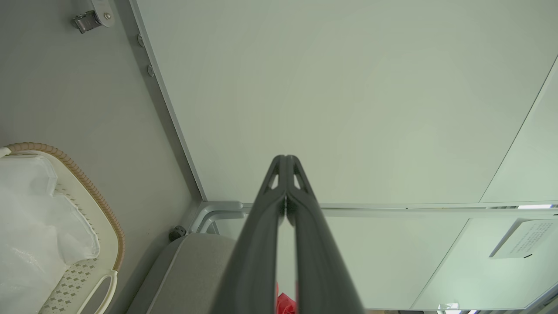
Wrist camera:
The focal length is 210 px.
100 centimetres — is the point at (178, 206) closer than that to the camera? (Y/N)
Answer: Y.
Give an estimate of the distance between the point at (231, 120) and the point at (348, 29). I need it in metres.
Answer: The point at (348, 29) lies at a distance from the point at (231, 120) of about 0.439 metres.
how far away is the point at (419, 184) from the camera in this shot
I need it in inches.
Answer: Measured from the camera, the point at (419, 184) is 31.9 inches away.
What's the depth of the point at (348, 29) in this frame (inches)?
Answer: In this image, the depth of the point at (348, 29) is roughly 21.4 inches.
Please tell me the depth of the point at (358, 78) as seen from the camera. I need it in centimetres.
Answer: The depth of the point at (358, 78) is 61.0 centimetres.
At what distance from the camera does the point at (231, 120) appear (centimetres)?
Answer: From where the picture was taken, the point at (231, 120) is about 72.0 centimetres away.
